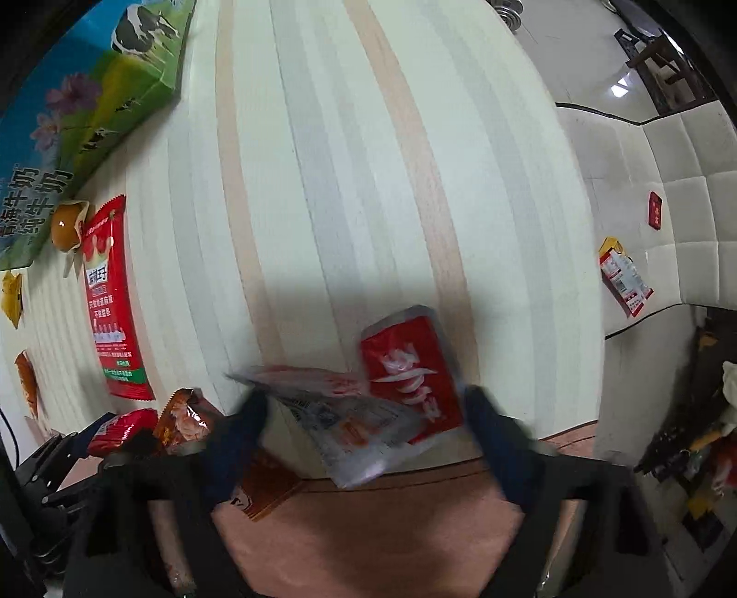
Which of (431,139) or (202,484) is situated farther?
(431,139)

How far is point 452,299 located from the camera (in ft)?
0.375

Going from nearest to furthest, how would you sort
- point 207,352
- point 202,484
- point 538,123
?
1. point 202,484
2. point 538,123
3. point 207,352

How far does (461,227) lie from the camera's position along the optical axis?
109 millimetres

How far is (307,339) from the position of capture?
0.124m

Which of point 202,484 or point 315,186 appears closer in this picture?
point 202,484

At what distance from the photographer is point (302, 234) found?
4.60 inches

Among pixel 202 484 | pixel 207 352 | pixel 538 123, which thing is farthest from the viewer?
pixel 207 352

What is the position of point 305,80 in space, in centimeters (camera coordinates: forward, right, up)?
(10.3, -3.1, 11.4)

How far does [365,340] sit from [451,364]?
0.037 metres

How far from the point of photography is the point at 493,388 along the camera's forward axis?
0.119 metres

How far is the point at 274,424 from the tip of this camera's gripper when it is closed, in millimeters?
55

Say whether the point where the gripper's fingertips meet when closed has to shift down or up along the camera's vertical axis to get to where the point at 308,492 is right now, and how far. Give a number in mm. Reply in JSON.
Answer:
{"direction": "down", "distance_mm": 71}

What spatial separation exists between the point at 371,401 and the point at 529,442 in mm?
66

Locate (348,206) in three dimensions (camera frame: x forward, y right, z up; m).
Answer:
(0.113, -0.008, 0.043)

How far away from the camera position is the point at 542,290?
0.110 m

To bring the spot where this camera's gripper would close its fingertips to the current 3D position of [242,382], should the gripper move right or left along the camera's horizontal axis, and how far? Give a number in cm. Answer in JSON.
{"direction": "left", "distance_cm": 6.1}

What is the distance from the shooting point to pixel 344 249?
11.6 cm

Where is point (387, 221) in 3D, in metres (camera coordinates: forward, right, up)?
(0.112, 0.008, 0.037)

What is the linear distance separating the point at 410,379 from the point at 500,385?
45 millimetres

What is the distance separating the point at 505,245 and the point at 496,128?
56mm

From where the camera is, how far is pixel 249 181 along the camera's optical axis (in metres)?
0.115

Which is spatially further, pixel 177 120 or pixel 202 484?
pixel 177 120

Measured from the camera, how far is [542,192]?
0.102 m

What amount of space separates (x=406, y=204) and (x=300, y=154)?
0.053 m

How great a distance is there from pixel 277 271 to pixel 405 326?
0.198ft

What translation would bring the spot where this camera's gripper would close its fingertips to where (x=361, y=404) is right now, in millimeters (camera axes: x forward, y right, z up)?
(-14, -4, -3)
